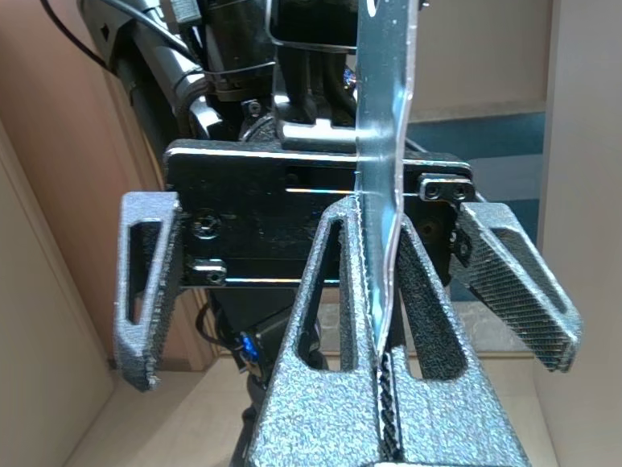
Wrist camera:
How far does the camera sit from point (x=566, y=1)? -> 82.9 cm
In this photo, does point (x=529, y=393) lie less than 55 cm from the point the shot was taken from? -> no
What's the depth to point (x=585, y=436)? -> 86.6 cm
which one closer to camera, point (x=570, y=282) or point (x=43, y=93)? -> point (x=570, y=282)
If I'm looking through this camera, how far away is point (x=592, y=22)? -> 72.7 cm
